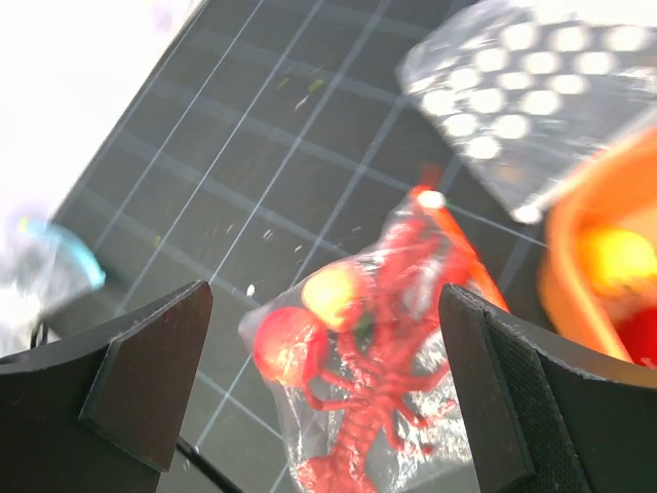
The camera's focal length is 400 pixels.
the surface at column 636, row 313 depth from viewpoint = 337 millimeters
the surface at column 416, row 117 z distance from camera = 519 millimeters
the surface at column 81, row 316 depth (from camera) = 572 millimeters
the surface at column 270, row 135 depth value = 575 millimeters
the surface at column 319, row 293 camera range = 414 millimeters
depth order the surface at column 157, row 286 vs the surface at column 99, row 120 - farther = the surface at column 99, row 120
